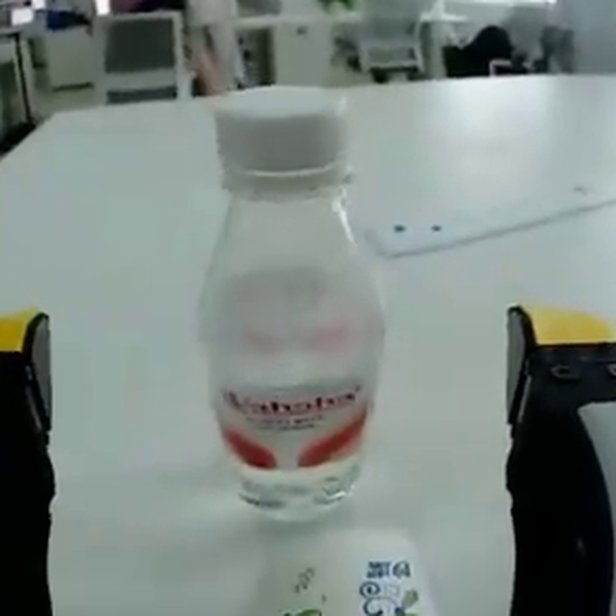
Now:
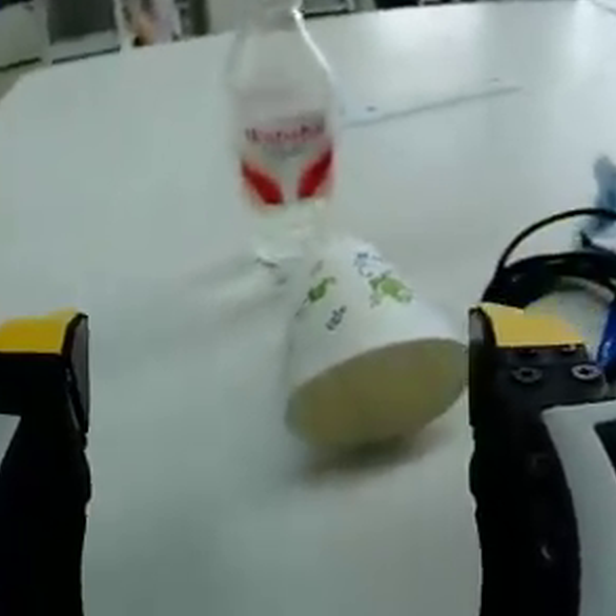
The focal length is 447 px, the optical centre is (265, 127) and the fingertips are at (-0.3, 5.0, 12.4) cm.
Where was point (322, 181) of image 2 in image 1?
[342, 446]
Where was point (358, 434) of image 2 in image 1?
out of view
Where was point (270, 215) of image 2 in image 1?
[258, 471]
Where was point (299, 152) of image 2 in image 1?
[306, 426]
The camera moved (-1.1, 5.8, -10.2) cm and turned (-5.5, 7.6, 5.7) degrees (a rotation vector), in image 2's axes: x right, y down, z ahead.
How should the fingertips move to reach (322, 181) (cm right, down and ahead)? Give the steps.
Same point in image 1: (342, 446)
Lens distortion: too large to triangulate
Estimated depth ≈ 22.4 cm
Right of the camera = (x - centre x) * depth / focal length = (322 - 265) * 22.4 / 447 = 2.9 cm
Down from the camera = (y - centre y) * depth / focal length = (181 - 127) * 22.4 / 447 = 2.7 cm
From the fingertips = (right, down, depth) - fingertips = (2.9, 2.7, 22.4) - (-0.3, 5.0, 12.4) = (3.2, -2.3, 10.0) cm
Between the fingers? no
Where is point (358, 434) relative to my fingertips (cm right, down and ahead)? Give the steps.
Same point in image 1: out of view, so can't triangulate
Estimated depth ≈ 14.1 cm
Right of the camera ≈ 3.6 cm
Down from the camera ≈ 11.9 cm
From the fingertips = (right, down, depth) - fingertips = (3.6, 11.9, 14.1) - (-0.3, 5.0, 12.4) = (3.9, 6.9, 1.7) cm
Between the fingers? no
